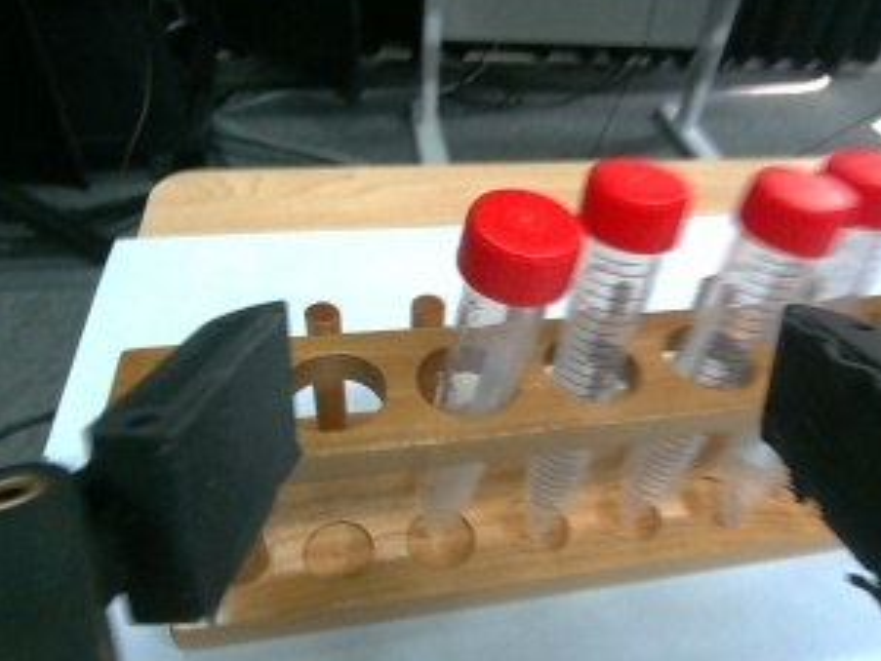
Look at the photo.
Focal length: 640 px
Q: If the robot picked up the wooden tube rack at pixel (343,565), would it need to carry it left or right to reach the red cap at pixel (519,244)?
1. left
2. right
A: 2
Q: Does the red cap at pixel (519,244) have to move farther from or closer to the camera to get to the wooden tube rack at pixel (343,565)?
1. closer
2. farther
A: 2
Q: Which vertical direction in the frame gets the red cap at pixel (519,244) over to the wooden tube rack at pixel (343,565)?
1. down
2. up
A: 1
